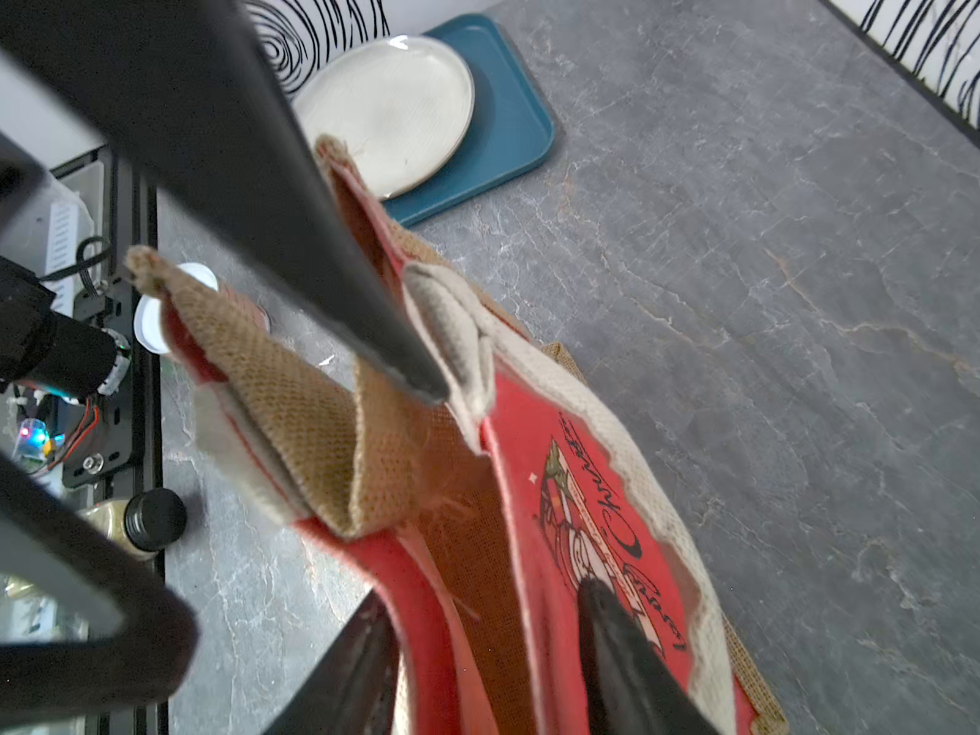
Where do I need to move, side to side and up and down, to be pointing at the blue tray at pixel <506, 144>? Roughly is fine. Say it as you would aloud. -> Right: one centimetre; up: nine centimetres
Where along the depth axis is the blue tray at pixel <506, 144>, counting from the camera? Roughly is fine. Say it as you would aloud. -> Forty centimetres
